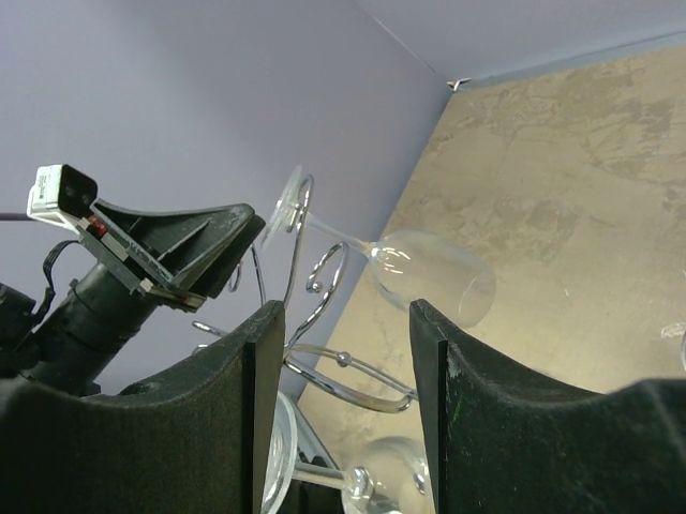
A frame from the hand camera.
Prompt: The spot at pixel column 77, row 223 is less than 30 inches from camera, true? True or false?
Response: True

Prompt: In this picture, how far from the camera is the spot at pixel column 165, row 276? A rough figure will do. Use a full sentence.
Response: In camera coordinates, the spot at pixel column 165, row 276 has a depth of 12 inches.

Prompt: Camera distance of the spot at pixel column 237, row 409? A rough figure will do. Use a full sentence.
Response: The spot at pixel column 237, row 409 has a depth from the camera of 3 inches.

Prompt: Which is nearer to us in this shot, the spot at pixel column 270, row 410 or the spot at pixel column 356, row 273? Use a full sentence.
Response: In the comparison between the spot at pixel column 270, row 410 and the spot at pixel column 356, row 273, the closer to the camera is the spot at pixel column 270, row 410.

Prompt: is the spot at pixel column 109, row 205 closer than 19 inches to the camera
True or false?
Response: True

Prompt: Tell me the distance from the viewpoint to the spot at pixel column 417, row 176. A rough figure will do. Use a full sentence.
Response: From the lens, the spot at pixel column 417, row 176 is about 33 inches away.

